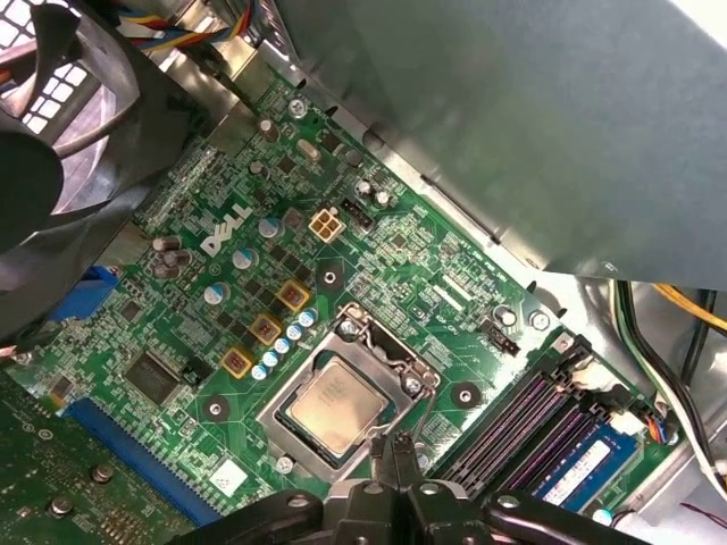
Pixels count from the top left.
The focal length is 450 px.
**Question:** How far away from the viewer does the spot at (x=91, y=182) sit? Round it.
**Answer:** Close to 13 centimetres.

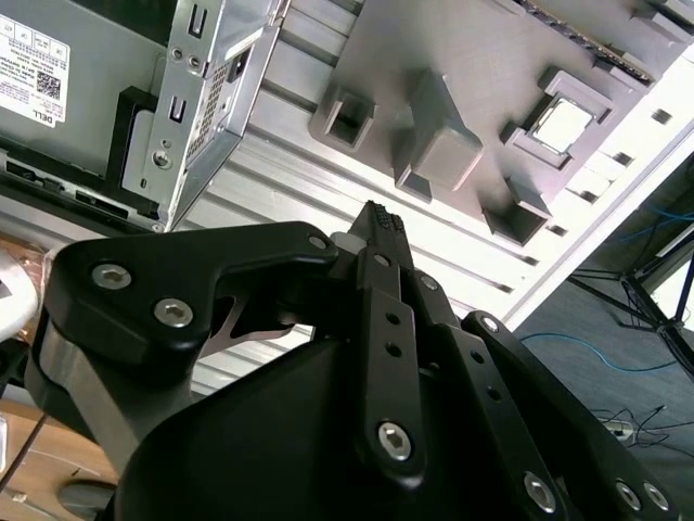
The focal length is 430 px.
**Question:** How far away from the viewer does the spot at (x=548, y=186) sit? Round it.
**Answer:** Close to 37 centimetres.

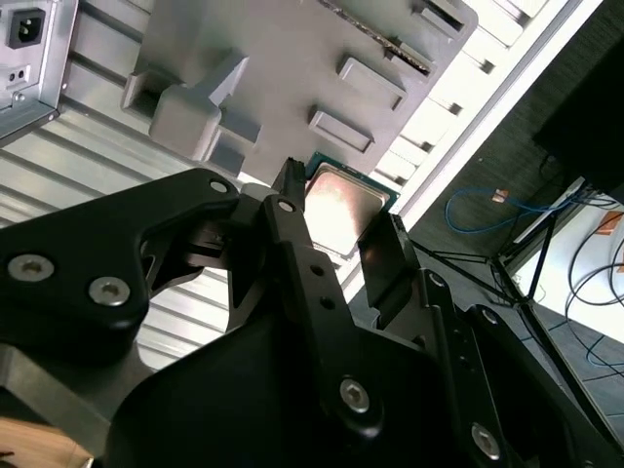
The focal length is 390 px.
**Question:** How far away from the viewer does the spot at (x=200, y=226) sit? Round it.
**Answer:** Close to 10 centimetres.

